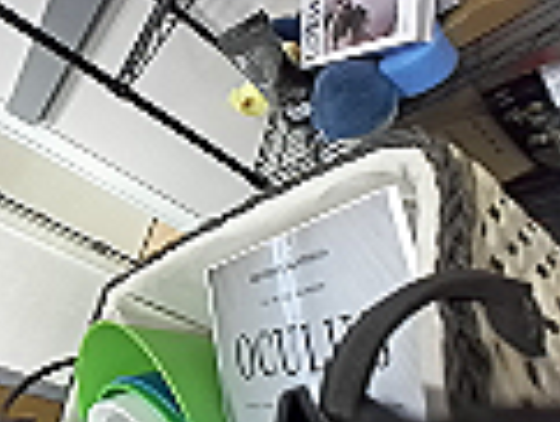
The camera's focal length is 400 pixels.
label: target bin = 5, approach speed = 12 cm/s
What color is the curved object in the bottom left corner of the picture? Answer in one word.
Green

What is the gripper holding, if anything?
The gripper doesn't clearly appear to be holding anything.

How far apart, point to point, are the surface at (11, 331) and the blue cap at (349, 95)?
approx. 283.5 centimeters

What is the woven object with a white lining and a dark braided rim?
It is a basket.

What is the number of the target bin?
The target bin is number 5.

